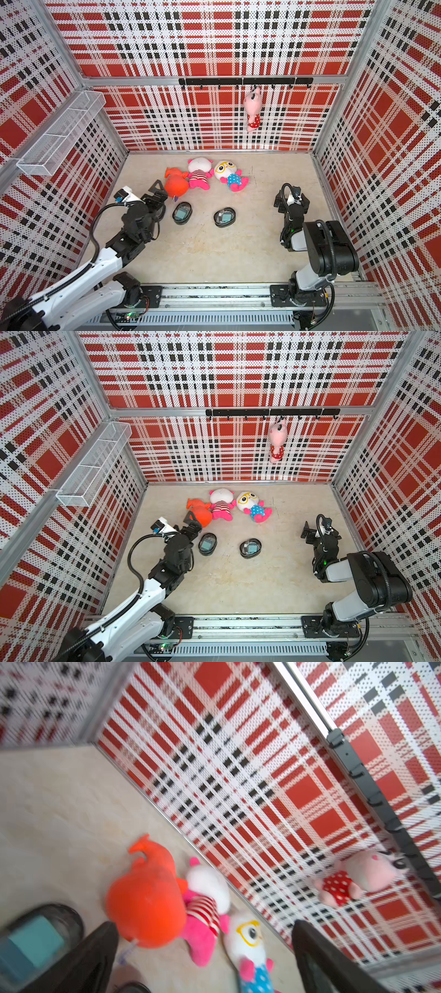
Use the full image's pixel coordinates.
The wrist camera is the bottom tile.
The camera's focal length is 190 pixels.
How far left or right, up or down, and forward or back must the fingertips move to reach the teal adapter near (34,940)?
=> Left: 0.180 m, down: 0.102 m and forward: 0.062 m
